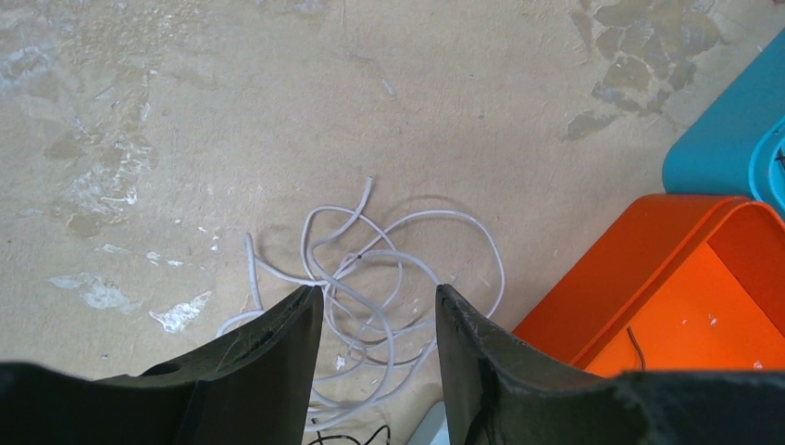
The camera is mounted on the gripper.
### Looking at this frame, how far are the fingertips from the orange tray at 661,278? Roughly is fine.
136 millimetres

